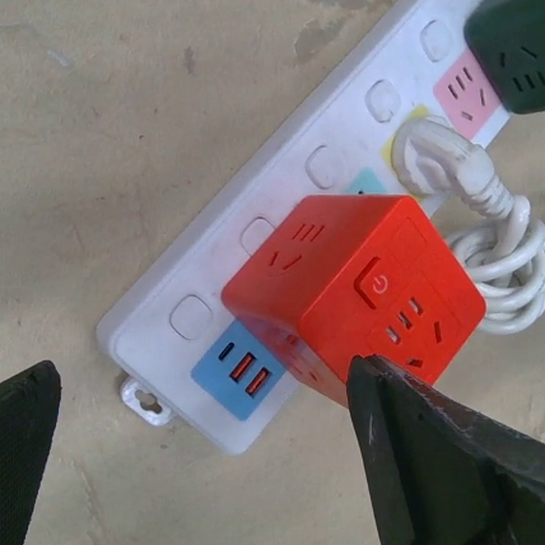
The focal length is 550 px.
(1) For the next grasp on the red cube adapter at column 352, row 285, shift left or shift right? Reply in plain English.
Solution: In this image, the red cube adapter at column 352, row 285 sits on the gripper's right.
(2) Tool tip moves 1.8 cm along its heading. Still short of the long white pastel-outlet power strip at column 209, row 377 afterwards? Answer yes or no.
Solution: yes
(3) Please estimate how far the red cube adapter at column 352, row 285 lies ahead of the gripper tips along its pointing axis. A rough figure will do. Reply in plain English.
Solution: Along the gripper's pointing direction, the red cube adapter at column 352, row 285 lies ahead of the fingertips by 3 cm.
